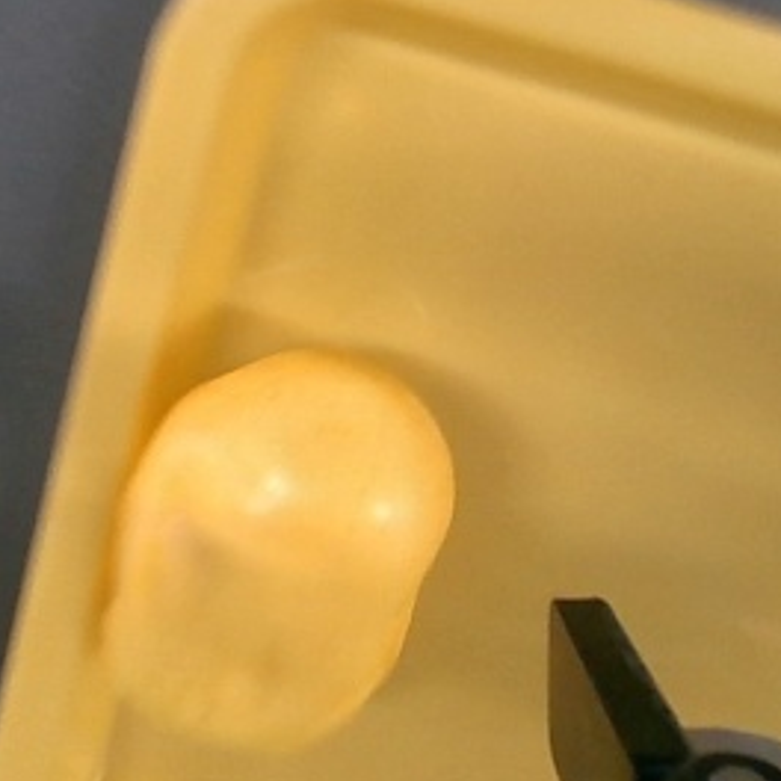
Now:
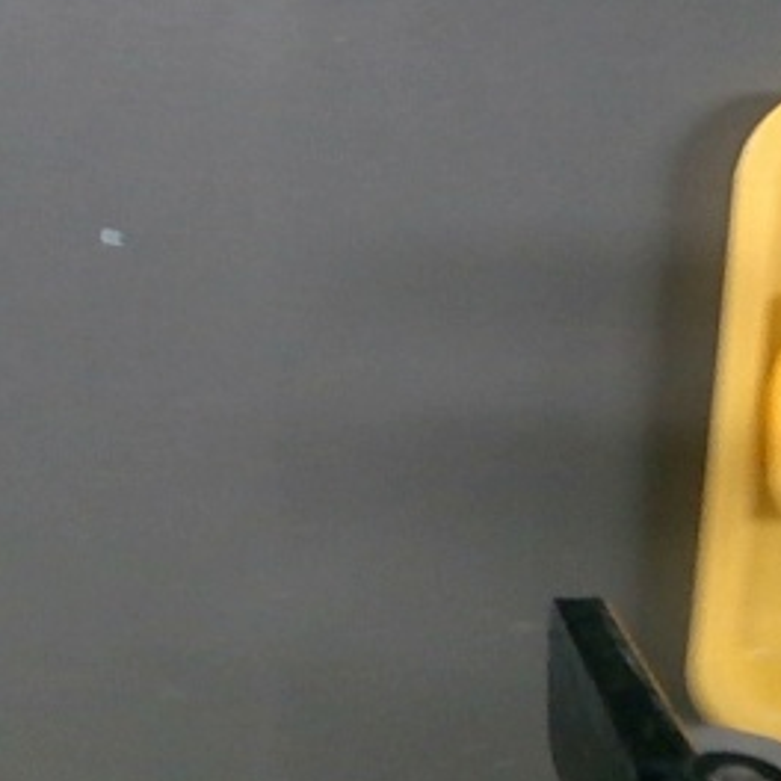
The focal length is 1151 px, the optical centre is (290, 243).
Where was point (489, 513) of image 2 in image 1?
out of view
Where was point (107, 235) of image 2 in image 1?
out of view
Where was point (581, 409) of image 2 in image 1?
out of view
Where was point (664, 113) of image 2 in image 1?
out of view
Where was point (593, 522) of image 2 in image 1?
out of view
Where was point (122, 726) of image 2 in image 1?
out of view
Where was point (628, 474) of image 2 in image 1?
out of view
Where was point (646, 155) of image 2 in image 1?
out of view
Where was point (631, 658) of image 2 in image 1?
on the gripper
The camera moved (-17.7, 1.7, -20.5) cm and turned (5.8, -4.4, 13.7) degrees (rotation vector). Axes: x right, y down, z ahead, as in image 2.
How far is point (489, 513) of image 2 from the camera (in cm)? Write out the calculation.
Same point in image 1: out of view, so can't triangulate
Depth ~ 47.4 cm
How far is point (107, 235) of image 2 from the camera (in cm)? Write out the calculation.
Same point in image 1: out of view, so can't triangulate
Depth ~ 46.5 cm
